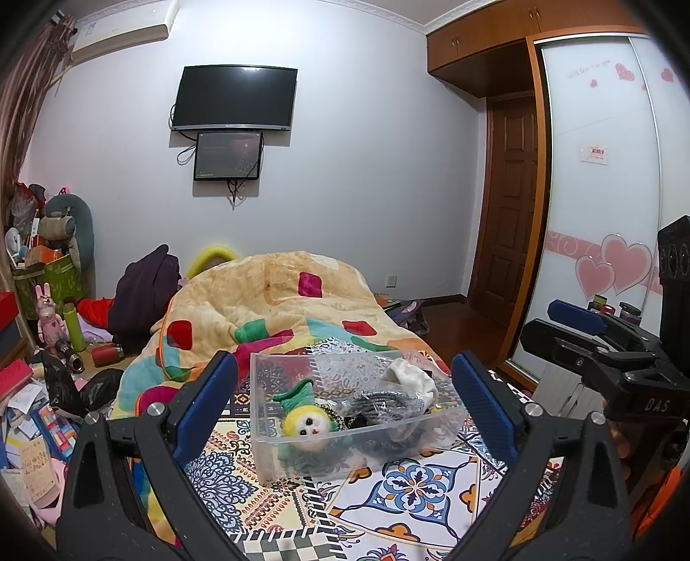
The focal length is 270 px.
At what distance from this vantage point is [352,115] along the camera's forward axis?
1543 mm

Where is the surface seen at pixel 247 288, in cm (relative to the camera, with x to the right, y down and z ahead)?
(-31.1, 3.2, 80.2)

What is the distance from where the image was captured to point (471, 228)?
7.412 ft

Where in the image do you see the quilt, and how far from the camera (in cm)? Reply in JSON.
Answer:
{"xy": [276, 311], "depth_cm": 75.0}

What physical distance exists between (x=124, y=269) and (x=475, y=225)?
2.819 metres

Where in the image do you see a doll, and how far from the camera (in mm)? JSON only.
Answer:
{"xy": [308, 425], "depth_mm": 225}

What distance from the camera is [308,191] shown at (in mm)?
1609

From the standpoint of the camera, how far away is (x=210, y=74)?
105.8 centimetres

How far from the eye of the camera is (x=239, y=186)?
143.4 cm

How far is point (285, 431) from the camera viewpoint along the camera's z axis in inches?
8.80

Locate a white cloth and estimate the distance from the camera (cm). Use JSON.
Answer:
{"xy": [410, 376], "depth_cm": 28.0}

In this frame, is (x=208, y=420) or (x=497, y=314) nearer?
(x=208, y=420)

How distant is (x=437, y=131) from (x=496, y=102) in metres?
0.739

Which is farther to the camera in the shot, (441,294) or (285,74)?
(441,294)

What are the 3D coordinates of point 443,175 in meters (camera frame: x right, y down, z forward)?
(0.807, -0.846, 1.964)

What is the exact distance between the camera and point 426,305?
2.304 metres

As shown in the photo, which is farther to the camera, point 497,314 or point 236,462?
point 497,314

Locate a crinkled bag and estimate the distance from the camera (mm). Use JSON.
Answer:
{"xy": [388, 404], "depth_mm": 256}

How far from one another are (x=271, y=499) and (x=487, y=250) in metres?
2.386

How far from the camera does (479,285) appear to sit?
2213 mm

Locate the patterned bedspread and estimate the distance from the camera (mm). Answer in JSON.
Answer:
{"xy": [414, 488], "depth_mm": 212}

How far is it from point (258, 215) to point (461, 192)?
1.691 meters
